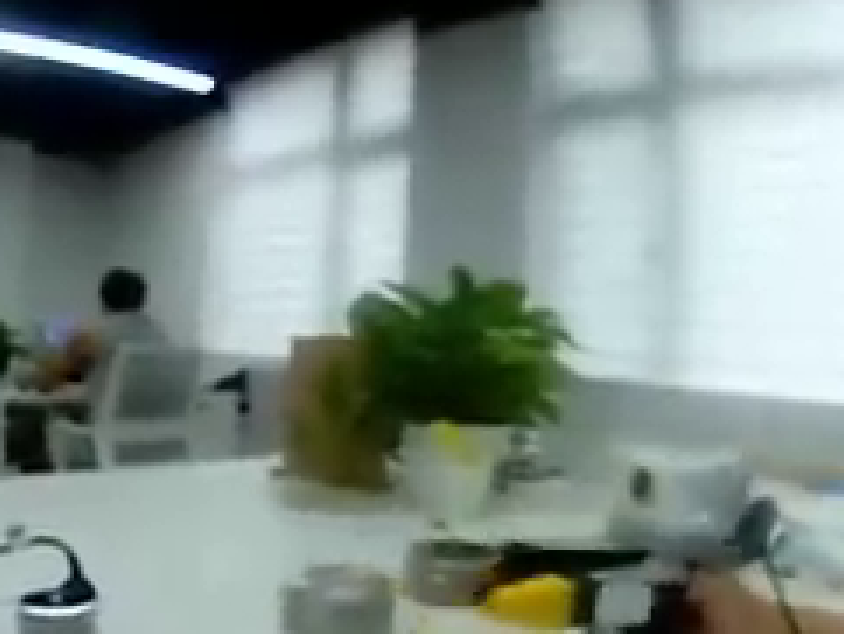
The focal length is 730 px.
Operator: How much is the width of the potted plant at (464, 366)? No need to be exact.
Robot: 12 inches
